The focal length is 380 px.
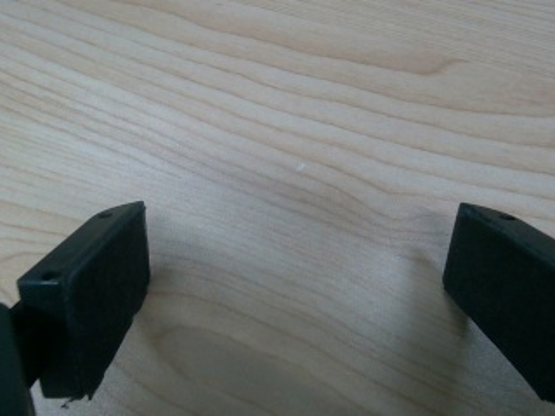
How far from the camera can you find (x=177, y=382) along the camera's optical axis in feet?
0.297

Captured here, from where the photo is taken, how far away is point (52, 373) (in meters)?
0.061

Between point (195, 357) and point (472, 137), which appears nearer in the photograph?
point (195, 357)

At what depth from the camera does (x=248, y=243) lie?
0.352ft

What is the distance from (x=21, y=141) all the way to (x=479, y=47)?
16.9 cm

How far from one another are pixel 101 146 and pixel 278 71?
68 millimetres

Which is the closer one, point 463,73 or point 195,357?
point 195,357

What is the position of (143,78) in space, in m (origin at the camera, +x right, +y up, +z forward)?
(-0.049, 0.047, 0.135)

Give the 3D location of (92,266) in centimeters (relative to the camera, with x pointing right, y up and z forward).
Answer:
(-3.2, -1.0, 6.4)

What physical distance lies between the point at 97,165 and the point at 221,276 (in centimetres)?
5.5

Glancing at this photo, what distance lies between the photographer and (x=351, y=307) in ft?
0.329

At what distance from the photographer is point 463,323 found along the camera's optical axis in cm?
10.0

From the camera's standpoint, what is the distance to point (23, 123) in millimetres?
125

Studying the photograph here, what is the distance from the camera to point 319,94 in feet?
0.439

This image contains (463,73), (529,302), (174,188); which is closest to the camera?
(529,302)

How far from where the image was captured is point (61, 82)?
13.4 cm

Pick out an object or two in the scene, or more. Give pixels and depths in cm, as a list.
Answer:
- bare bench (283, 104): 13.1 cm
